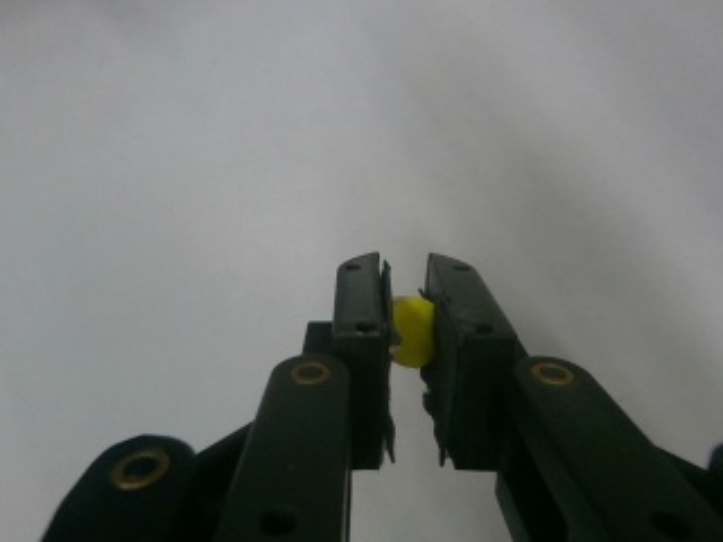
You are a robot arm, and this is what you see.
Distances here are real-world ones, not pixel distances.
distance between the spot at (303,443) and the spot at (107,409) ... 135 millimeters
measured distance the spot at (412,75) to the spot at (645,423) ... 136 millimeters
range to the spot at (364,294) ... 89 millimeters
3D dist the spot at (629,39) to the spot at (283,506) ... 190 millimeters
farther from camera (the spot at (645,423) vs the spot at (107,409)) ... The spot at (107,409)
